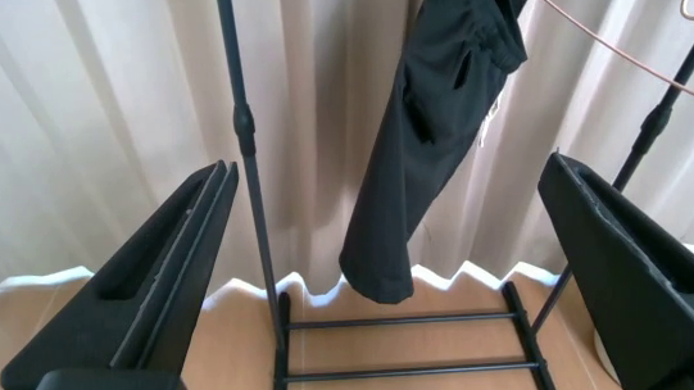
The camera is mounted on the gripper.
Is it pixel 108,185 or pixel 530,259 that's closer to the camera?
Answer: pixel 108,185
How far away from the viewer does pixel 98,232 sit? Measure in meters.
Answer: 1.3
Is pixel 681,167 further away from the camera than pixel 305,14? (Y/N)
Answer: Y
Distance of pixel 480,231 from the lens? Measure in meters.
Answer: 1.4
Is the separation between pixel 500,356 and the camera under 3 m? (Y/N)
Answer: Y
